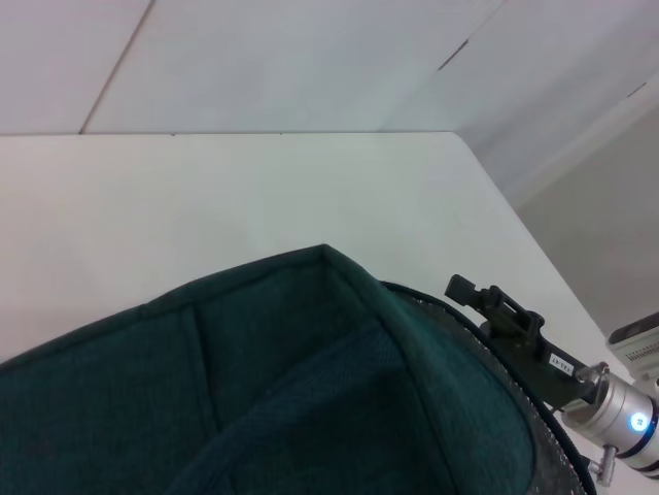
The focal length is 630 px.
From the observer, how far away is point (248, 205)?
1.789 ft

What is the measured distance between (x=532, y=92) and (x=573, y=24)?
0.159 metres

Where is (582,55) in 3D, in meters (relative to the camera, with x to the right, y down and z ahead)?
(0.357, -0.269, 0.873)

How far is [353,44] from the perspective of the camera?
55.1cm

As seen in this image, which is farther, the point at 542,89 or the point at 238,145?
the point at 542,89

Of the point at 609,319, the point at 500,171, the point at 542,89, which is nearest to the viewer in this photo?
the point at 542,89

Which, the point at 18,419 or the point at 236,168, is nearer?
the point at 18,419

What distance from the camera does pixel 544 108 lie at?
1.013m

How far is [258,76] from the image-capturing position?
1.716ft

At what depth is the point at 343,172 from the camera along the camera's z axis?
0.668 metres

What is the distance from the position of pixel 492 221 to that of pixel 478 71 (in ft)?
0.636

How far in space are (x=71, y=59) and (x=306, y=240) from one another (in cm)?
24.8

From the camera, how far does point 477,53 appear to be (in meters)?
0.696

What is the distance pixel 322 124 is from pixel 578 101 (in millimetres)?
605

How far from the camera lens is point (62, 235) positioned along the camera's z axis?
0.415 metres

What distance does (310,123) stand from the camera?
647 mm

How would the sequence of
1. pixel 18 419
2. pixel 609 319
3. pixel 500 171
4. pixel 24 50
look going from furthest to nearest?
pixel 609 319 > pixel 500 171 > pixel 24 50 > pixel 18 419

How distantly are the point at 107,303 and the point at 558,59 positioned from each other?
692 millimetres

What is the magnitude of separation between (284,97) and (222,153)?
7.7cm

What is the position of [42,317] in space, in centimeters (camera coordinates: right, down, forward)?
(-16.6, 3.9, 37.6)

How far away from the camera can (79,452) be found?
31.7 cm

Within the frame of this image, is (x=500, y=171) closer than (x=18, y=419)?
No

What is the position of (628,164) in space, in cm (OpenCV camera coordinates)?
(71.9, -20.3, 149.1)
